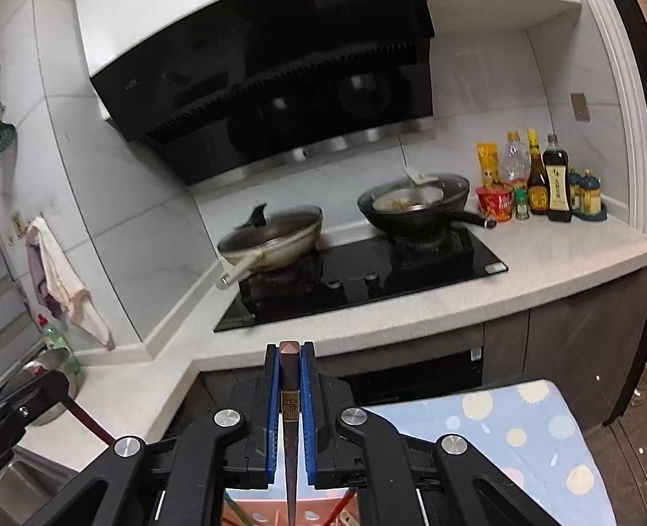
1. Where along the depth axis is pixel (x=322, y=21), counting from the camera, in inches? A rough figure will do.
Measured from the camera, pixel (x=322, y=21) is 24 in away.
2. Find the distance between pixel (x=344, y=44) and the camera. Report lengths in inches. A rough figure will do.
Relative to the camera, pixel (x=344, y=44) sits at a depth of 25 in.
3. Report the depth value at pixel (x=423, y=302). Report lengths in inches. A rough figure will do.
The camera sees pixel (x=423, y=302) at a depth of 27 in.
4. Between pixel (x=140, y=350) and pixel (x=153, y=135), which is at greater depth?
Between pixel (x=140, y=350) and pixel (x=153, y=135), the more distant from the lens is pixel (x=153, y=135).
